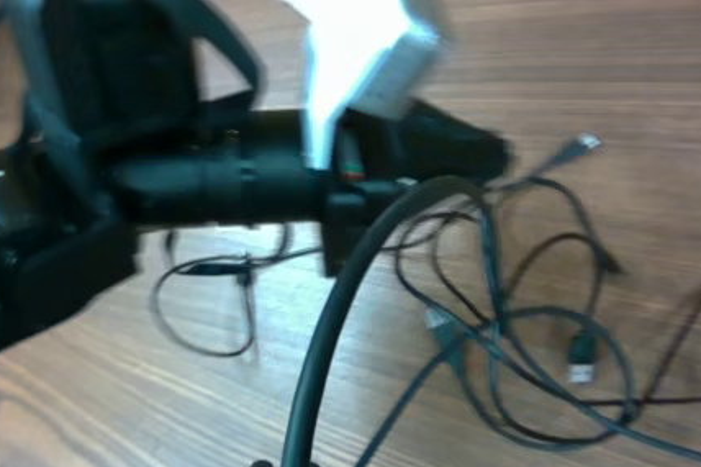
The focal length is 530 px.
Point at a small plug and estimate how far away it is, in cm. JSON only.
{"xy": [582, 356], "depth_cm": 32.8}
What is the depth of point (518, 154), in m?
0.376
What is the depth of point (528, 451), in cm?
33.3
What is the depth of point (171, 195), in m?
0.238
